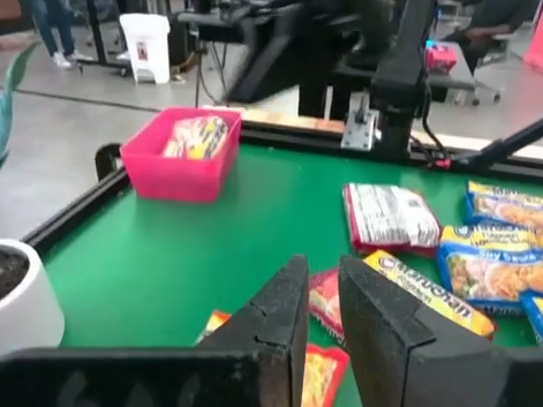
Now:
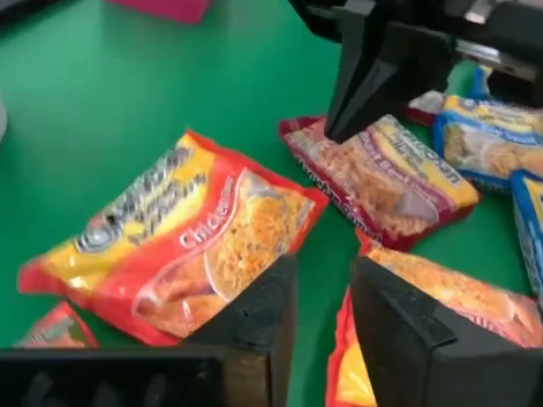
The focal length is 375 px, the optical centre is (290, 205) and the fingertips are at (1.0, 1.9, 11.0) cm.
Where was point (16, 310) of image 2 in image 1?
out of view
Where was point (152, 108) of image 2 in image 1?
[180, 284]
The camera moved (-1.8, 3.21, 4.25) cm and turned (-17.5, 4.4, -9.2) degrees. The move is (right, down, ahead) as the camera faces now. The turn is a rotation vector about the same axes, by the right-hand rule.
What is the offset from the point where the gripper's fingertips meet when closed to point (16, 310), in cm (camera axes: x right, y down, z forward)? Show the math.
Match in image 1: out of view, so can't triangulate
Estimated depth ≈ 19.3 cm
Right of the camera ≈ -14.3 cm
Down from the camera ≈ 5.5 cm
Offset = (right, down, depth) - fingertips = (-14.3, 5.5, 19.3) - (1.0, 1.9, 11.0) = (-15.3, 3.6, 8.3) cm
Between the fingers? no
